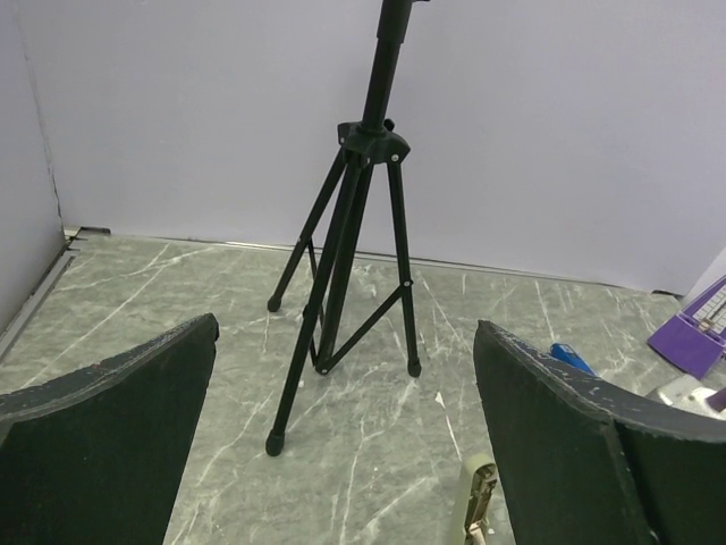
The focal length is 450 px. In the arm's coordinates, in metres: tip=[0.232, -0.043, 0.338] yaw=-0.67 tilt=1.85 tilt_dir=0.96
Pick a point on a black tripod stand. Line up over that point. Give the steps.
Black tripod stand: at (369, 142)
Spot straight below the gripper: below the picture
Error right in the picture ≈ 0.013 m
Error up in the picture ≈ 0.255 m
Picture right, in the arm's axes = (cos(yaw), sin(yaw)) = (cos(-0.67), sin(-0.67)) = (0.784, -0.621)
Picture up, in the arm's axes = (-sin(yaw), cos(yaw)) = (0.621, 0.784)
Move = error right × picture right + error up × picture up = 0.013 × (0.784, -0.621) + 0.255 × (0.621, 0.784) = (0.169, 0.192) m
Target = tip + move = (0.232, -0.043) + (0.169, 0.192) = (0.401, 0.149) m
Distance to move = √(0.169² + 0.192²) = 0.256 m
Already lined up (within 0.02 m)? 0.256 ≥ 0.02, so no
